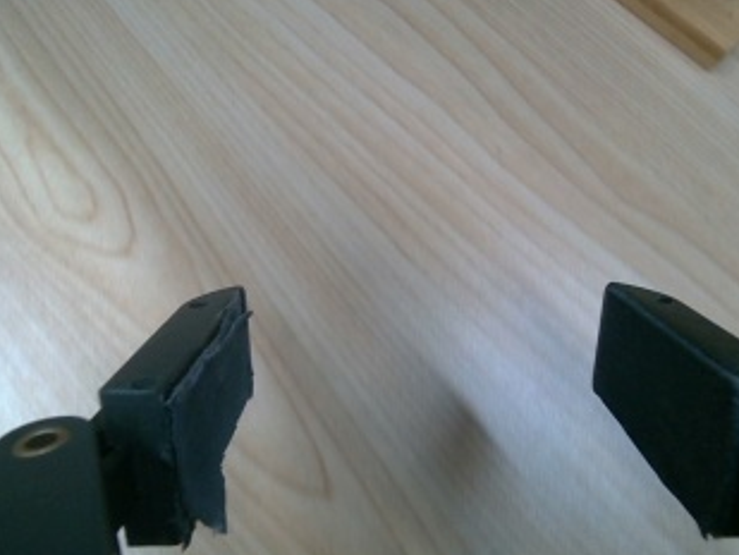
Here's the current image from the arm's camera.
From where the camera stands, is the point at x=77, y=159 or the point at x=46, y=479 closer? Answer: point at x=46, y=479
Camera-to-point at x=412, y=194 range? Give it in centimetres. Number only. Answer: 14.9
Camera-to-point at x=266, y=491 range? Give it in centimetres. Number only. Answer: 11.5
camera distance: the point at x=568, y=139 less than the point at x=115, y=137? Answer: no
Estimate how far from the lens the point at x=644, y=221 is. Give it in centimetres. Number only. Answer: 15.8
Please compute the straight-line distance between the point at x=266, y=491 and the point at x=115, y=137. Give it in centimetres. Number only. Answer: 10.1
